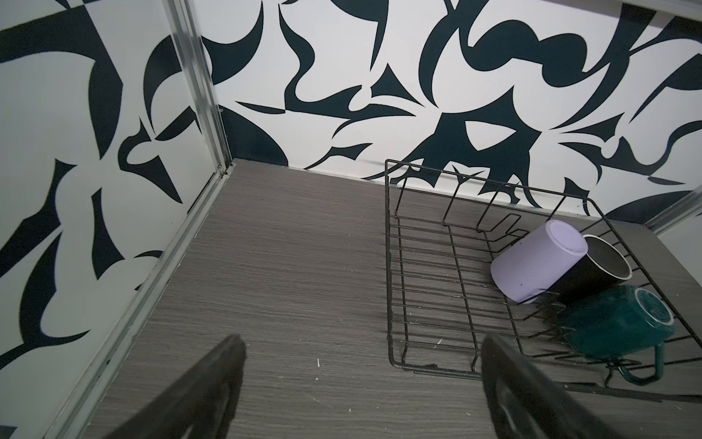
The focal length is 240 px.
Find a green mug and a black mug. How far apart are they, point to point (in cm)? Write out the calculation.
Green mug: at (620, 322), depth ≈ 33.2 cm
Black mug: at (603, 269), depth ≈ 37.5 cm
Gap in the image plane ≈ 6.2 cm
Depth gap = 37.5 - 33.2 = 4.3 cm
Straight-line distance = √(gap in the image plane² + depth gap²) = √(6.2² + 4.3²) = 7.5 cm
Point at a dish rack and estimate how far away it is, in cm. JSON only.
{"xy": [447, 233], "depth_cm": 53.4}
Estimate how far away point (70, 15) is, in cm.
24.4
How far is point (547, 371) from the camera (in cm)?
38.9
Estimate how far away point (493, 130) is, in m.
0.530
